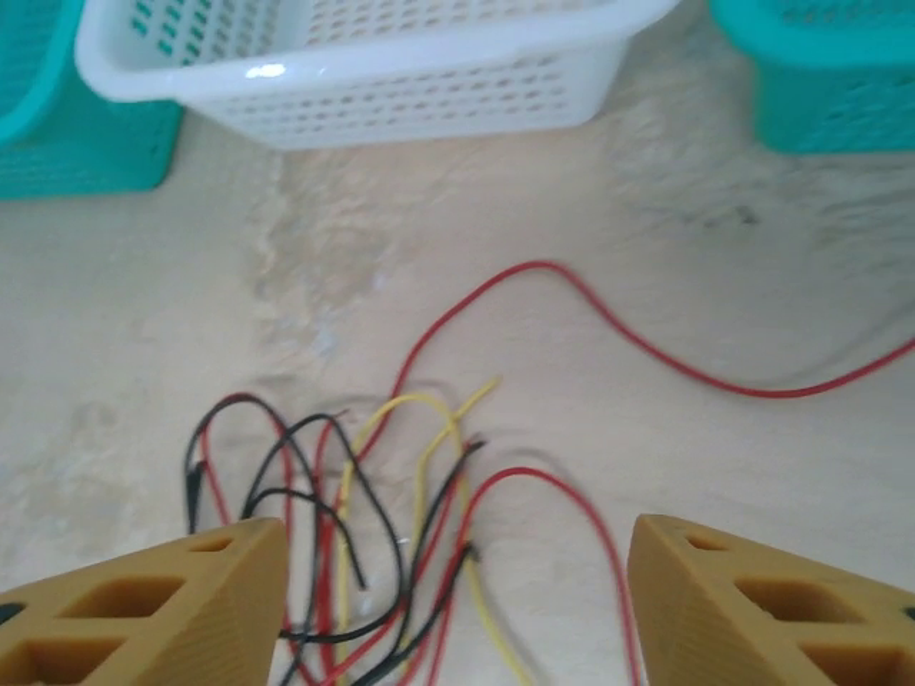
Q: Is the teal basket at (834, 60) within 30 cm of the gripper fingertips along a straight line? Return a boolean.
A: true
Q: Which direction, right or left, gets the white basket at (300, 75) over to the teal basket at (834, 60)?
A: right
